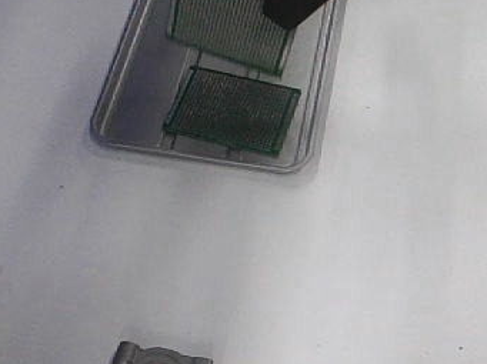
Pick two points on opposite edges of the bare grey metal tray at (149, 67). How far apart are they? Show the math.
Real size ≈ 15.1 cm
Edge pixels: (118, 46), (329, 91)
Apparent size = √((329 - 118)² + (91 - 46)²) = 216 px
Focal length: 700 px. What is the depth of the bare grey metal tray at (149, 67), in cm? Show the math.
Distance = focal length × real size / apparent size = 700 × 15.1 / 216 = 48.9 cm
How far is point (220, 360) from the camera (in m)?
0.387
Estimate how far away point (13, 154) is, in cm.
45.7
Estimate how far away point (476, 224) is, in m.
0.428
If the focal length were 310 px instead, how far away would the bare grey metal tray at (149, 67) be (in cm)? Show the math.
Distance = focal length × real size / apparent size = 310 × 15.1 / 216 = 21.7 cm
